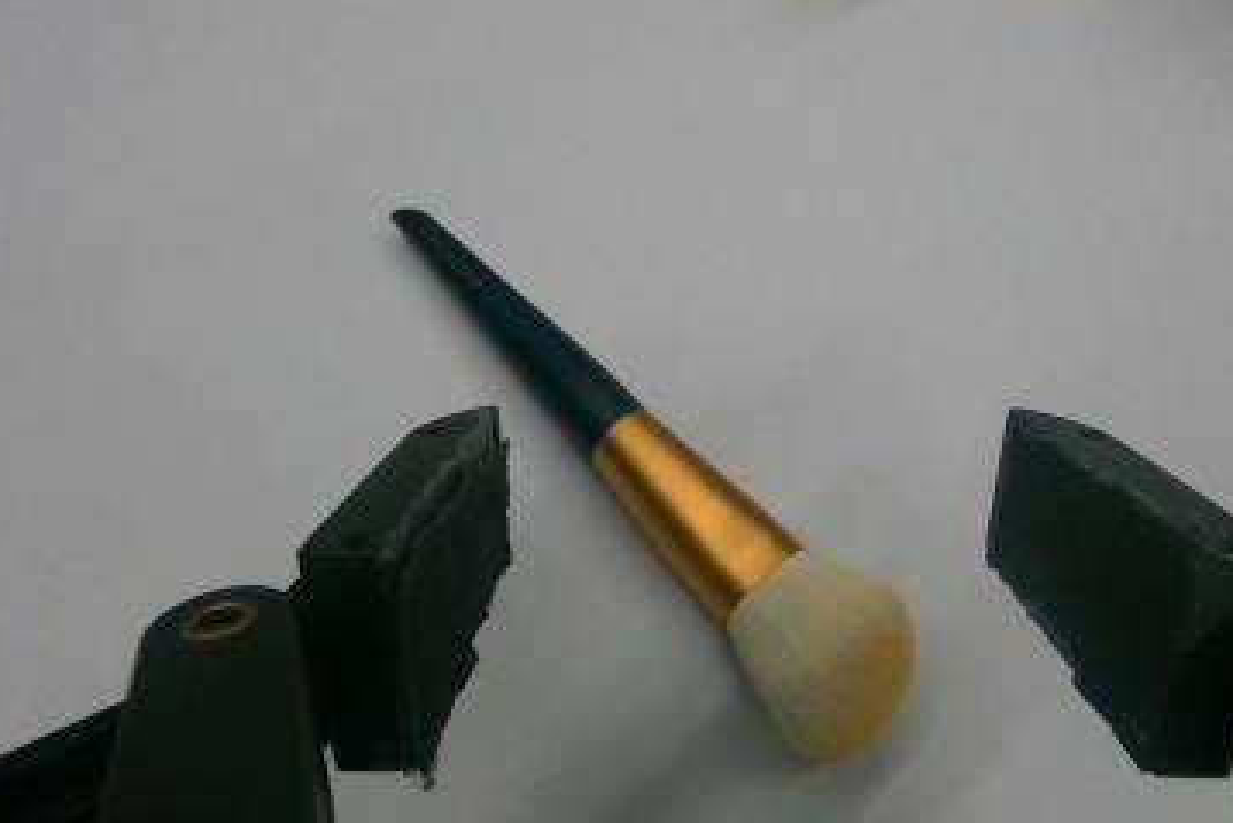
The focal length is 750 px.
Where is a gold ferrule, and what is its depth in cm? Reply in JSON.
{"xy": [724, 542], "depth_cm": 14.8}
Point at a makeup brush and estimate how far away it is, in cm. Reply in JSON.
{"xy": [814, 621], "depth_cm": 13.7}
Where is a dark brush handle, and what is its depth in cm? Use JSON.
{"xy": [590, 401], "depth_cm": 17.0}
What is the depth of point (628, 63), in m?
0.271
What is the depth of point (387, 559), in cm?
6.7
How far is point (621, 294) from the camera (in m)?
0.208
